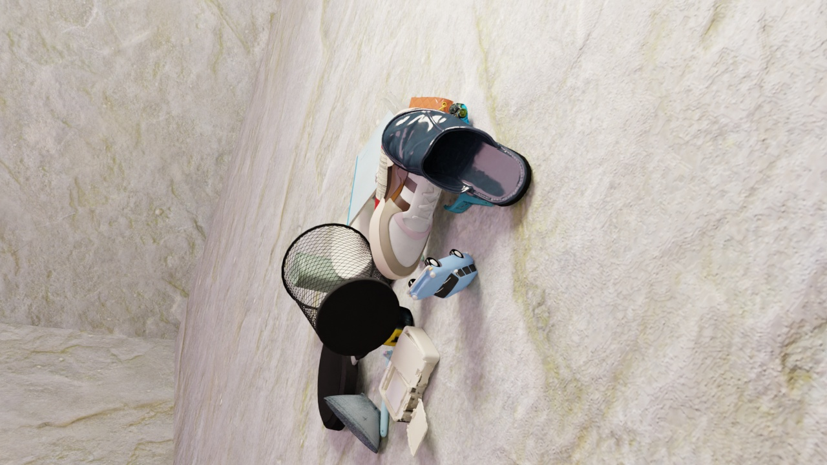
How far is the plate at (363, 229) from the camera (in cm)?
126.6
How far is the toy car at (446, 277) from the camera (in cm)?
87.3
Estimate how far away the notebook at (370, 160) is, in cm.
126.6
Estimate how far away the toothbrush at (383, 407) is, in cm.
107.9
